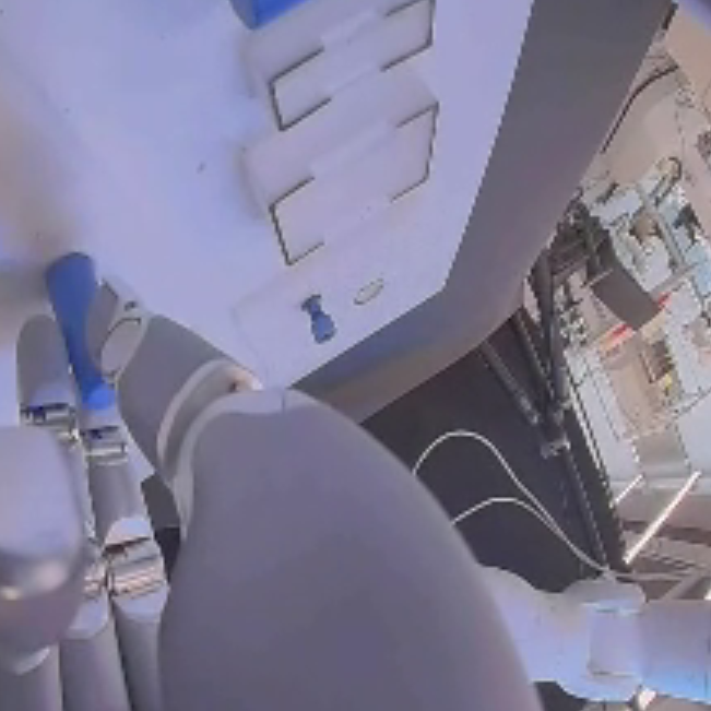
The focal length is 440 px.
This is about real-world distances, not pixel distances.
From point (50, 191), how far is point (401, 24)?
111 millimetres

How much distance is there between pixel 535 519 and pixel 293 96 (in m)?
0.794

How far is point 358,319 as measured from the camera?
336 millimetres

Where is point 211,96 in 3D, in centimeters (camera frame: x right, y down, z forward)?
(-3.8, -6.3, 12.2)

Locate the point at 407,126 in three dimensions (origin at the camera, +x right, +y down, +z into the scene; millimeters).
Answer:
(21, -65, 156)

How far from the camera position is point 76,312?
4.52 inches

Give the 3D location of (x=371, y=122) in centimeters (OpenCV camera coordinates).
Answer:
(0.8, -6.3, 14.9)

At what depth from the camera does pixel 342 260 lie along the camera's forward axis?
242 mm

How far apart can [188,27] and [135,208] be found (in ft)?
0.177

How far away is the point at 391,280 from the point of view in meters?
0.313

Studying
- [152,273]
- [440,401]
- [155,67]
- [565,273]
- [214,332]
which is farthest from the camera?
[565,273]

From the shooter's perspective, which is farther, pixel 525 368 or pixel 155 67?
pixel 525 368

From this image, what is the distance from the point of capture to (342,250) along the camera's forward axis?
0.235 m

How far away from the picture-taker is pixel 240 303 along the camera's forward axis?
220mm

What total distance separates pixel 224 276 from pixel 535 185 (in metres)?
0.254

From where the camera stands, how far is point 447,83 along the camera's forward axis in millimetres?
179

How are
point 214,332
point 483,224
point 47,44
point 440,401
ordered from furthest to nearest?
point 440,401 > point 483,224 > point 214,332 > point 47,44

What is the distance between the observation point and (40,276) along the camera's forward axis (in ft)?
0.406

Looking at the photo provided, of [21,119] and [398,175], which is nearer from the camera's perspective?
[21,119]

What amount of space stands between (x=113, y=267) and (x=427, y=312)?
0.334m

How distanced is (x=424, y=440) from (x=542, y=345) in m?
0.277

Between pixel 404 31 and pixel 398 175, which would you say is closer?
pixel 404 31

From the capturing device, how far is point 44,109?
8.8cm
